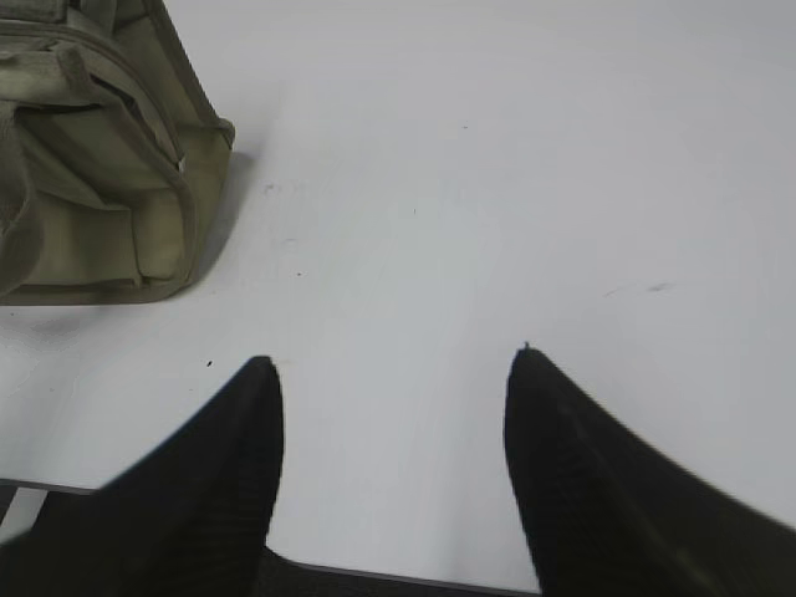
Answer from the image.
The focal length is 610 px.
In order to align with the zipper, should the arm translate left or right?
left
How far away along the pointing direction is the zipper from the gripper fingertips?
263 mm
